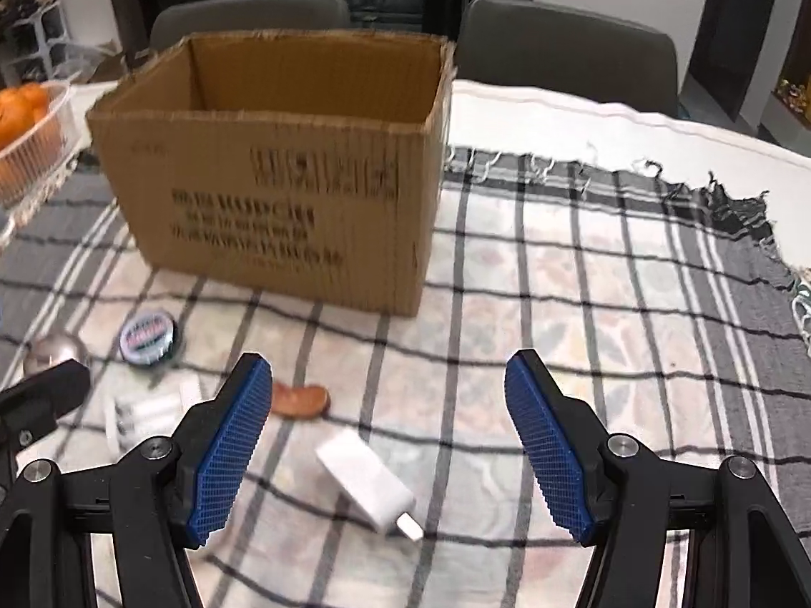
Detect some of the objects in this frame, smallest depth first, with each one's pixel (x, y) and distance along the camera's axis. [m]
- cardboard box: [304, 164], 0.226 m
- brown sausage-shaped object: [306, 402], 0.255 m
- blue bottle cap: [149, 337], 0.274 m
- orange fruit: [33, 94], 0.486 m

